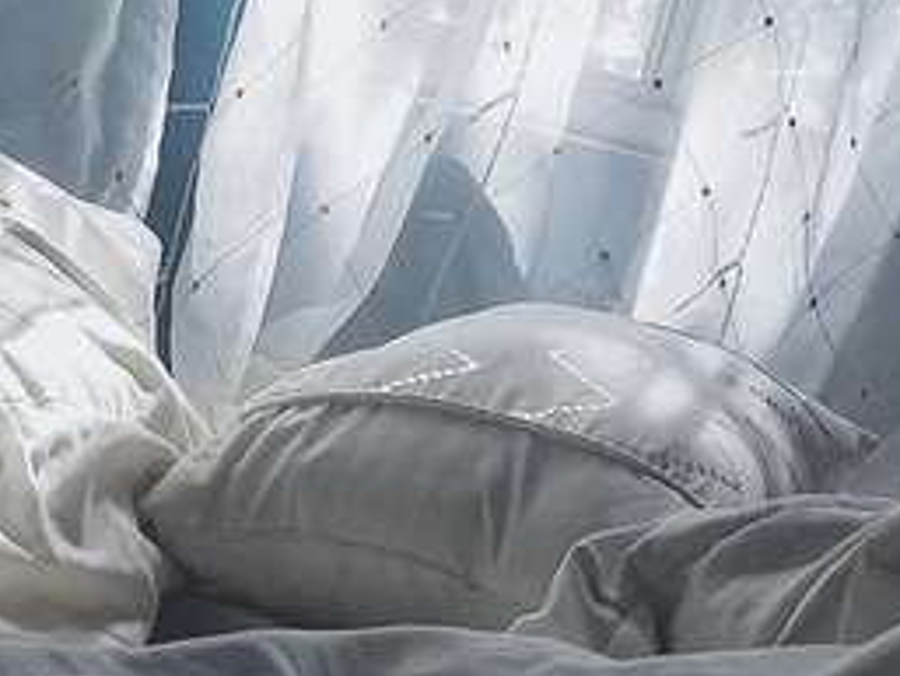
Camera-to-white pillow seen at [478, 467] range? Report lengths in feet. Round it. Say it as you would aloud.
Eight feet.
